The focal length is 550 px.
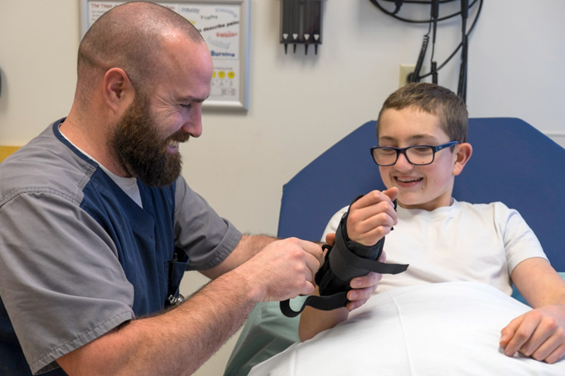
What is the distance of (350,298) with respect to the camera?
3.43ft

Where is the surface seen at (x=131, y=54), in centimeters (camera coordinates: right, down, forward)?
(-30, -26, 108)

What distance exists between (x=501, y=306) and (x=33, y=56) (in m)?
1.74

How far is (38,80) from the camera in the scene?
1974 mm

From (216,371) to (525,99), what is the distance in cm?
155

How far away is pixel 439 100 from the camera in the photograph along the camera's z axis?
4.50 ft

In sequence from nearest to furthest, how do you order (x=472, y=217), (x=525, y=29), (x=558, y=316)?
(x=558, y=316), (x=472, y=217), (x=525, y=29)

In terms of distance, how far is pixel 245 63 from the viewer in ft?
6.32

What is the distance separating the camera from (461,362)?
2.84 feet

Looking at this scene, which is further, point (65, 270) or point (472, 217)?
point (472, 217)

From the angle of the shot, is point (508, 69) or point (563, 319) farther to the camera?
point (508, 69)

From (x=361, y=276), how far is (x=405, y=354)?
18cm

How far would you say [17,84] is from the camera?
1979mm

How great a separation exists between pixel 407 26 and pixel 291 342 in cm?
120

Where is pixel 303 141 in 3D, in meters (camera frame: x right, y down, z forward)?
(0.08, -0.17, 2.01)

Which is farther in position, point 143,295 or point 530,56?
point 530,56

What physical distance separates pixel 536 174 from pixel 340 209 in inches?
23.1

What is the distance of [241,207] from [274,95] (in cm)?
44

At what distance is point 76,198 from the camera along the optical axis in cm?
96

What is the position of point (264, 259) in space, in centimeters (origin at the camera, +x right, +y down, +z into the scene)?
(-3, 14, 104)

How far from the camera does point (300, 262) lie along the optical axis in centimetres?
105

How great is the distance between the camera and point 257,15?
1.93 meters

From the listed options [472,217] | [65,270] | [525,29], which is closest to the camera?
[65,270]
